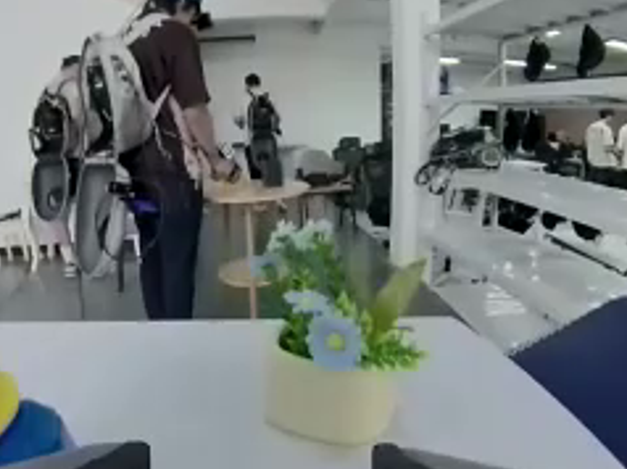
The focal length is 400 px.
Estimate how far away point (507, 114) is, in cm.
234.2
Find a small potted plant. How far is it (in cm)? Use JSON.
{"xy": [341, 351], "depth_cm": 22.6}
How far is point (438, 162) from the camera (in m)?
2.261
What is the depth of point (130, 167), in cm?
145.3
